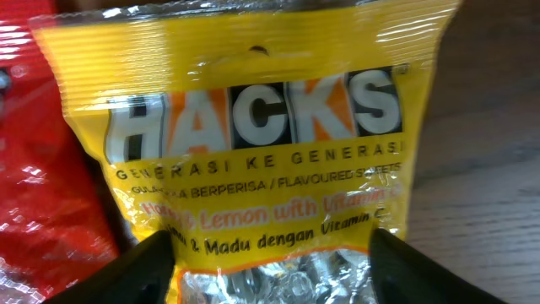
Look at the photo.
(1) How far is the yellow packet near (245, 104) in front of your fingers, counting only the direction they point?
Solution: The yellow packet near (245, 104): 0.8 centimeters.
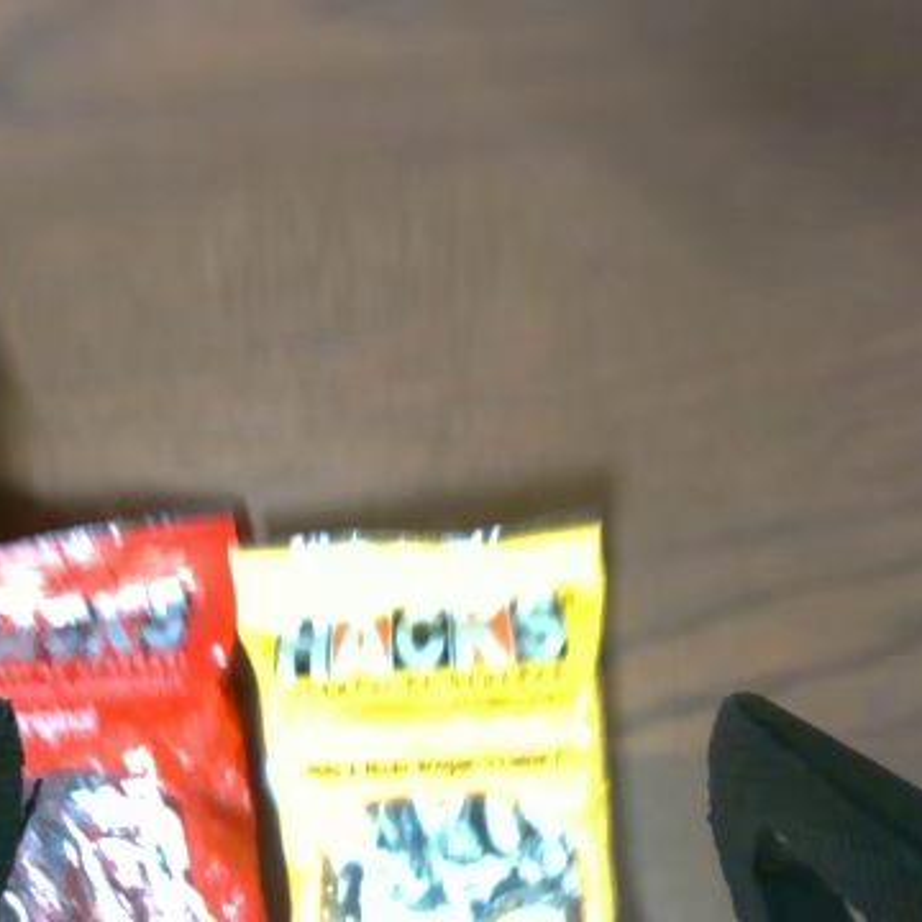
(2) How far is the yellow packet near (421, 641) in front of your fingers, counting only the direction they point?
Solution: The yellow packet near (421, 641): 13.3 centimeters.
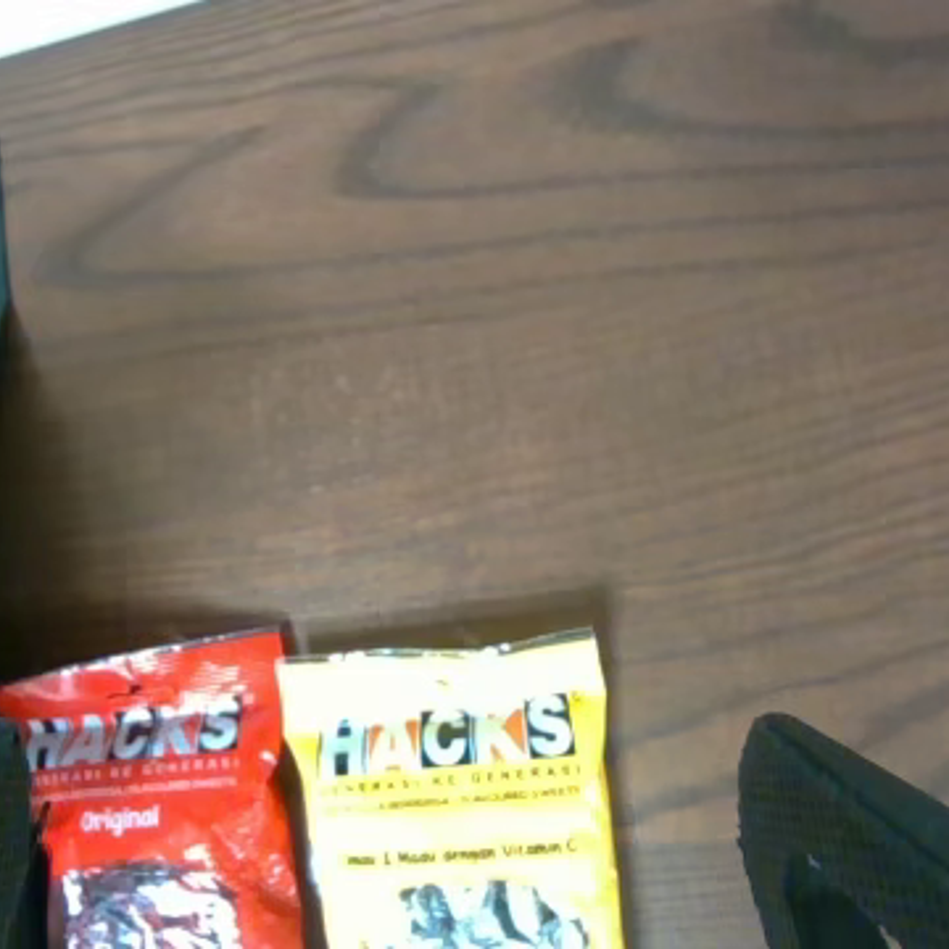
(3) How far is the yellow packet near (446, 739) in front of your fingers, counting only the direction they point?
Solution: The yellow packet near (446, 739): 15.6 centimeters.
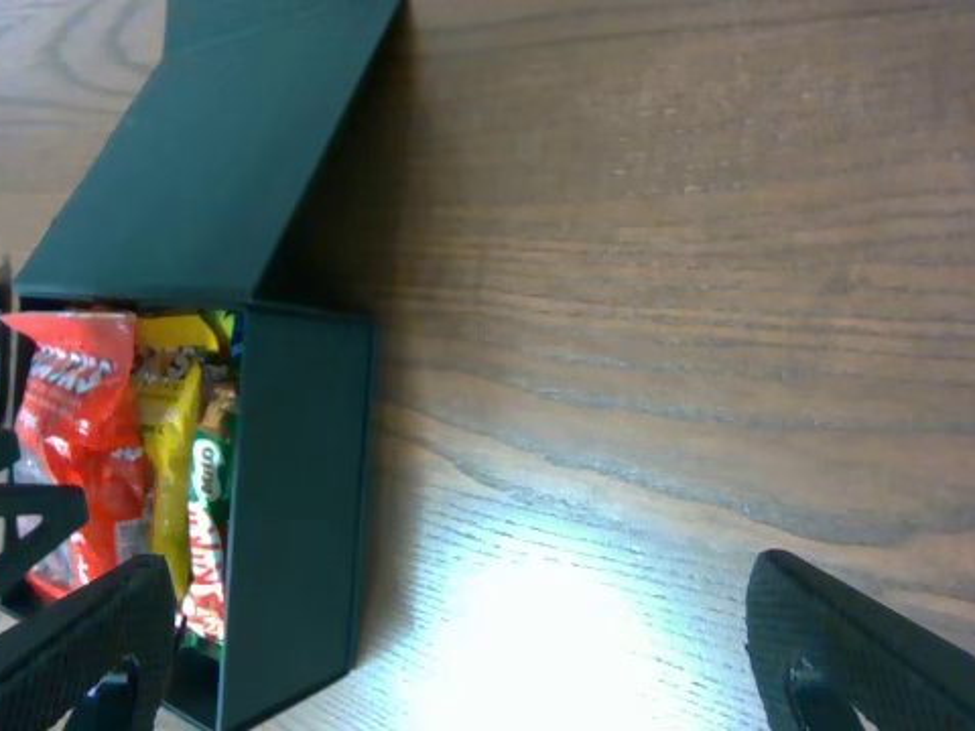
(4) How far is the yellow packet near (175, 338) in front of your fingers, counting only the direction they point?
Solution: The yellow packet near (175, 338): 23.9 centimeters.
